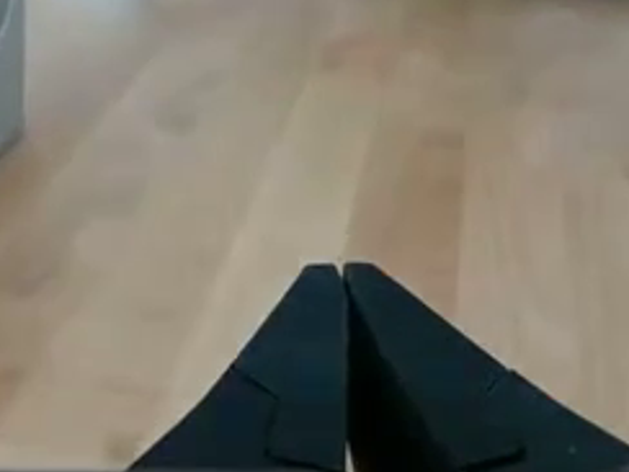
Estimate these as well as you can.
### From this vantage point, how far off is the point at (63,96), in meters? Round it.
0.44 meters

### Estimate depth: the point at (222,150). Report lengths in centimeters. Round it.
41 centimeters

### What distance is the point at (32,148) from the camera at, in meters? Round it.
0.40 meters

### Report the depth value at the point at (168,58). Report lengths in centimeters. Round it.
50 centimeters

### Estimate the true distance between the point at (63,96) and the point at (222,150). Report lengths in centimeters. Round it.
10 centimeters

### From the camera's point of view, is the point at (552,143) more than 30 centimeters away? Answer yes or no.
yes

